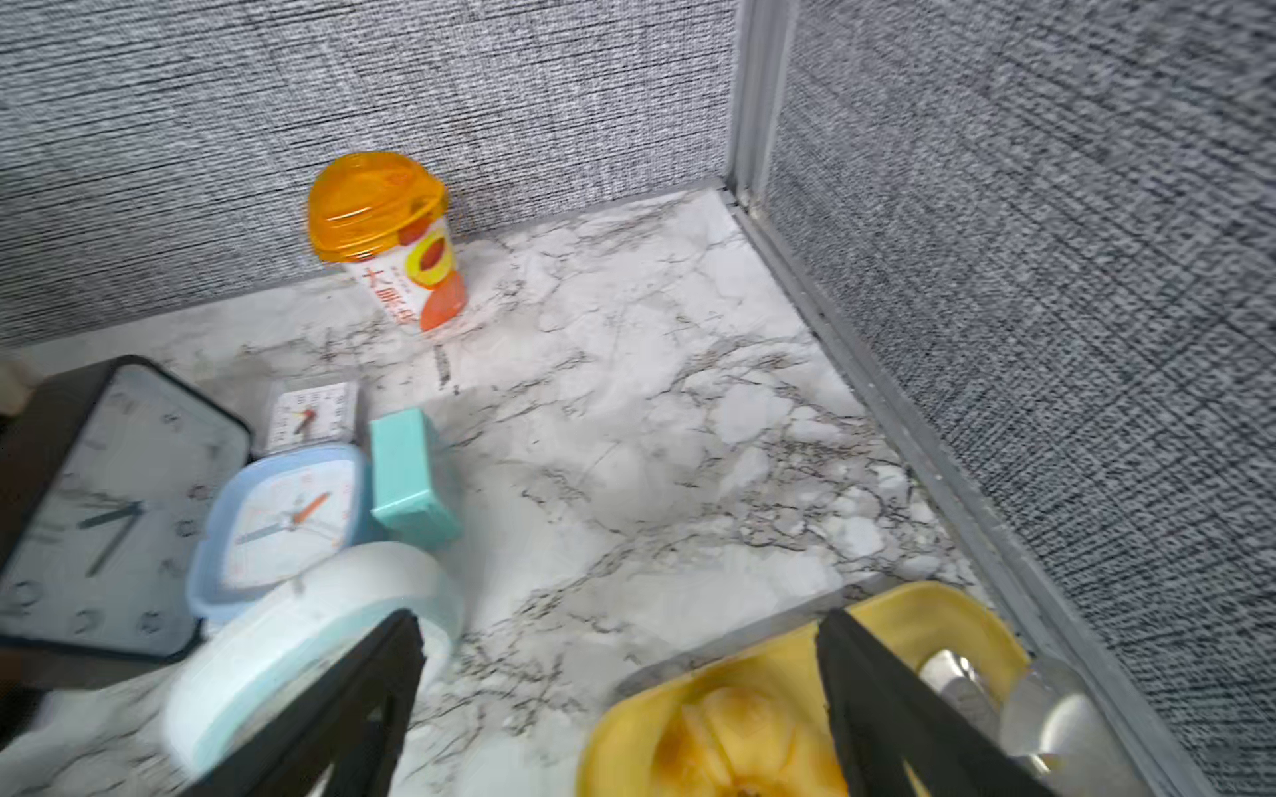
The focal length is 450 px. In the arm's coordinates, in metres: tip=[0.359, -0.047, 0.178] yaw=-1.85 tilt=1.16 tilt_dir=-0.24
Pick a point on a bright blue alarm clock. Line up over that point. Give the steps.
Bright blue alarm clock: pixel (290, 510)
Where the gripper would land: (649, 721)
Gap right in the picture ~ -0.214 m
Gap up in the picture ~ 0.094 m
Picture right, in the arm's axes = (cos(yaw), sin(yaw)) = (cos(-1.85), sin(-1.85)) = (-0.276, -0.961)
Picture up, in the arm's axes = (-sin(yaw), cos(yaw)) = (0.961, -0.276)
Move = gap right * picture right + gap up * picture up = -0.214 * (-0.276, -0.961) + 0.094 * (0.961, -0.276) = (0.149, 0.180) m
New position = tip + move = (0.359, -0.047) + (0.149, 0.180) = (0.508, 0.133) m
Length of the move = sqrt(0.149**2 + 0.180**2) = 0.234 m
Lined up already (within 0.02 m)? 0.234 >= 0.02, so no
